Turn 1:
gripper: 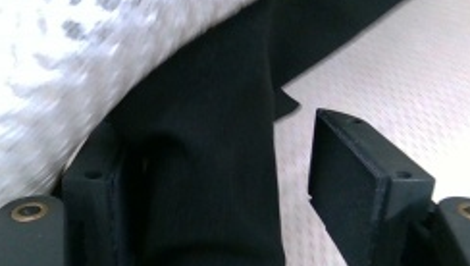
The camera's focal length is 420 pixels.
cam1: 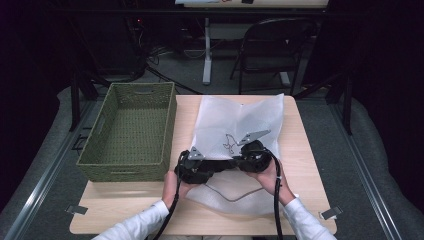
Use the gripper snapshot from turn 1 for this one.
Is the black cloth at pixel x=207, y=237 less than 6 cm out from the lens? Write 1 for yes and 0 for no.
0

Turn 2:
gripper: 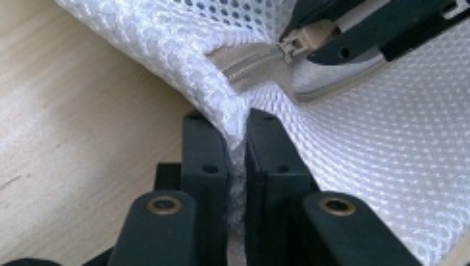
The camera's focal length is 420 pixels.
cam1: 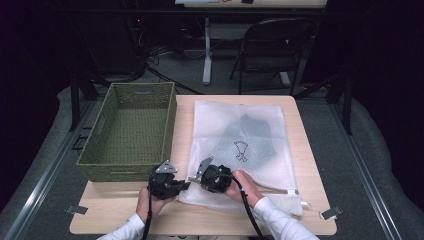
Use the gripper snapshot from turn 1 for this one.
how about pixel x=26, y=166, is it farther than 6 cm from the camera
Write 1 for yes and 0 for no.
1

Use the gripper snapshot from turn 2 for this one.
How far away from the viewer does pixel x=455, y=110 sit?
14.3 cm.

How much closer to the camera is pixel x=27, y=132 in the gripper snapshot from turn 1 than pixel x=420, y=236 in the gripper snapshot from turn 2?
3.8 cm.

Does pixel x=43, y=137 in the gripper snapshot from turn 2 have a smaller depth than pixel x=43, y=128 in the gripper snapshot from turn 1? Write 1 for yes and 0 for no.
0

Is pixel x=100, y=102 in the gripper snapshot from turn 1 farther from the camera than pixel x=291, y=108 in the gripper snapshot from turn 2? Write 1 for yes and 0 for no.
0

